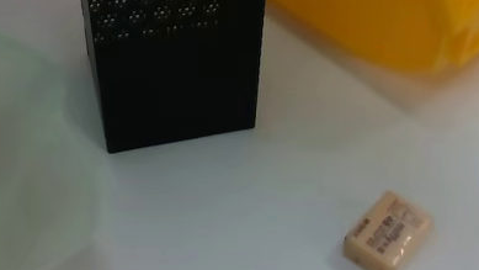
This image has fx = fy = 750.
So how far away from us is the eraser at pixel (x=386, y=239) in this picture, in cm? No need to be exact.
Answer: About 30 cm.
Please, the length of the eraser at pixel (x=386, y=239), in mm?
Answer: About 34 mm.
